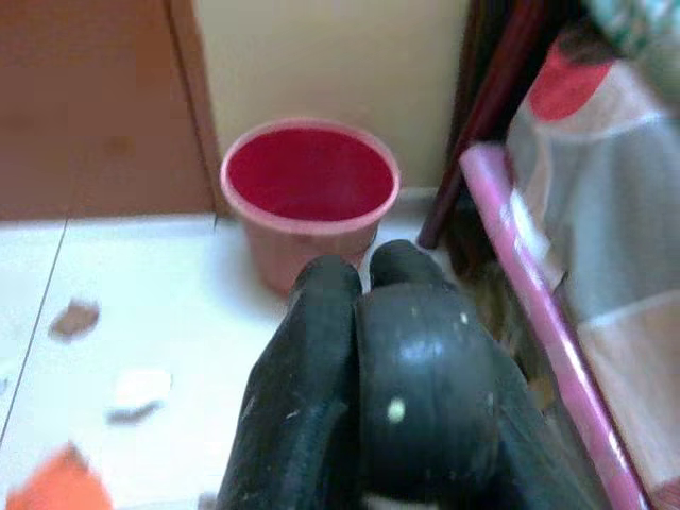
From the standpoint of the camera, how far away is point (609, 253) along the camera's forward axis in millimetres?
470

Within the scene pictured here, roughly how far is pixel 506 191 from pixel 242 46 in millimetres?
463

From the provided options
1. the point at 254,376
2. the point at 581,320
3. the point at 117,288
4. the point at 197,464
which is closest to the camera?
the point at 254,376

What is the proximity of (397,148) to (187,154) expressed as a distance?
41.0 cm

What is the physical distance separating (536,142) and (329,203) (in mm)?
433

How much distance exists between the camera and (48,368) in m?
0.759

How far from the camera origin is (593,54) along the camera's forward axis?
490 millimetres

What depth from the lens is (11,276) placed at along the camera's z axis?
852 mm

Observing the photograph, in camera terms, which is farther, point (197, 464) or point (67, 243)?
point (67, 243)

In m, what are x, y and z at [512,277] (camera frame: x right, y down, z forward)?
(0.237, 0.040, 0.591)

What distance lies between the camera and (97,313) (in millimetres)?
816

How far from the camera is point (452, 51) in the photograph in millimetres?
705

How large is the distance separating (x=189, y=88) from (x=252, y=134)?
125mm

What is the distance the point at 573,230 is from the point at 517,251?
0.086 metres

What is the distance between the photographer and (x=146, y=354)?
0.781m

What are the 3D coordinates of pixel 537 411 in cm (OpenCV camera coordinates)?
(3.4, 2.8, 7.4)

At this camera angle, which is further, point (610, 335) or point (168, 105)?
point (168, 105)

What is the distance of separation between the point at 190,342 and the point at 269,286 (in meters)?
0.181

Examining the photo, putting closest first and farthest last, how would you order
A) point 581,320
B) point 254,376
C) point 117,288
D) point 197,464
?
point 254,376 → point 581,320 → point 197,464 → point 117,288

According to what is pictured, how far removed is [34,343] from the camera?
2.570 feet

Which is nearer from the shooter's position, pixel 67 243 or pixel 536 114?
pixel 536 114

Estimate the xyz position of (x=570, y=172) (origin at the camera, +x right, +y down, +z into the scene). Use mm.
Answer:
(277, -92, 518)

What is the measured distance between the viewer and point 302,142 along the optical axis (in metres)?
0.806
